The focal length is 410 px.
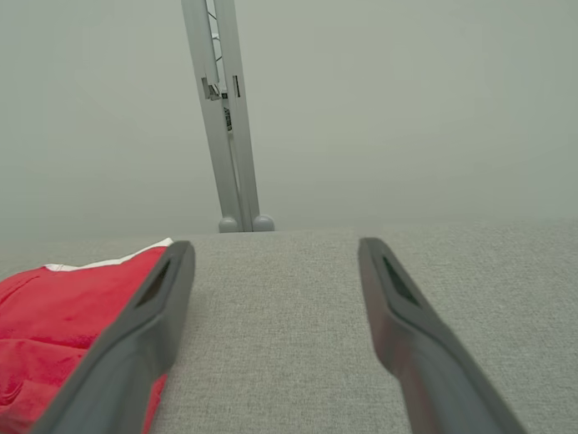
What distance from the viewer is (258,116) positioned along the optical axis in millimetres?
697

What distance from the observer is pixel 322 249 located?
43.6cm

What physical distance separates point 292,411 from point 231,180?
541mm

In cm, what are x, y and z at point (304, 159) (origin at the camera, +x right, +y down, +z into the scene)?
(2.8, -10.0, 72.7)

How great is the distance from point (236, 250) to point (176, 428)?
0.21 m

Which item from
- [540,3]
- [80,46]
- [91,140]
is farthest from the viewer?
[91,140]

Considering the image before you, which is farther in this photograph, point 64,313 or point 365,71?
point 365,71

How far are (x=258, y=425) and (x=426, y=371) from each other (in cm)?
21.3

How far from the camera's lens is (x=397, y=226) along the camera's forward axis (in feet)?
1.56

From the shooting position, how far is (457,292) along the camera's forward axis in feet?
1.17

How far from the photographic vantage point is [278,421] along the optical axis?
257 mm

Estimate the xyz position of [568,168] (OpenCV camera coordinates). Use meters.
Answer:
(0.459, -0.080, 0.701)

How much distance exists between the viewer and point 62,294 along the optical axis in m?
0.30

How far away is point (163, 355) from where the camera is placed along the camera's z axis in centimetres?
8.4

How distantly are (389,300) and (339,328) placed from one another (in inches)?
9.70

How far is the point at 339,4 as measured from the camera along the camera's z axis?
0.61 metres

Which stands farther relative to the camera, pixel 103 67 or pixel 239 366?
pixel 103 67
